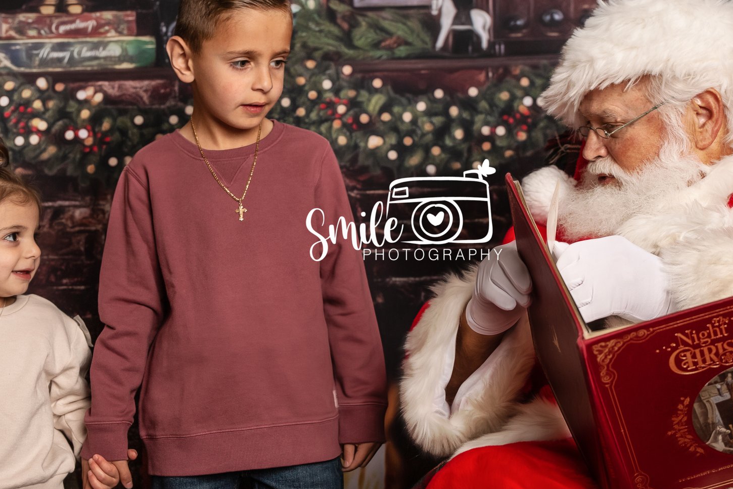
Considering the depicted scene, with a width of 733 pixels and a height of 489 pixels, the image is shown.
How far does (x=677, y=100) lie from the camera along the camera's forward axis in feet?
6.00

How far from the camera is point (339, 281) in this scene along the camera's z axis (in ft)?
6.47

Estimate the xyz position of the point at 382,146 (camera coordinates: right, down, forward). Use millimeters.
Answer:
(42, -263, 2498)

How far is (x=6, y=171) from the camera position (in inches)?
76.3

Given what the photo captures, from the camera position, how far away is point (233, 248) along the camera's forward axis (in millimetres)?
1874

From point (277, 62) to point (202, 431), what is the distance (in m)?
0.78

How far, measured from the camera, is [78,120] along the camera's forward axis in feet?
8.02

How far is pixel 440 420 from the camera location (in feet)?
5.75

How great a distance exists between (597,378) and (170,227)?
38.8 inches

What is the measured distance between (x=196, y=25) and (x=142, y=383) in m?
0.79

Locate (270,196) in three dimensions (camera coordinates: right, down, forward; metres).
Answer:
(-0.20, -0.10, 1.92)

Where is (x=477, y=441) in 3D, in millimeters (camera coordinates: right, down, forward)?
(204, 361, 1665)

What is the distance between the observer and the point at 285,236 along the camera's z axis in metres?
1.90

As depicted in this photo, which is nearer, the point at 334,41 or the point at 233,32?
the point at 233,32

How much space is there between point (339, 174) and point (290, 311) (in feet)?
1.08

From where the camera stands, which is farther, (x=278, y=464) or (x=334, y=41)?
(x=334, y=41)

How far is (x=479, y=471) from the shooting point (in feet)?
4.80

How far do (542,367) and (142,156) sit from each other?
95 cm

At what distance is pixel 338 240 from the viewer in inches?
76.7

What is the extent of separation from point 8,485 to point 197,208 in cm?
68

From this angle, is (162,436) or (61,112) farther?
(61,112)
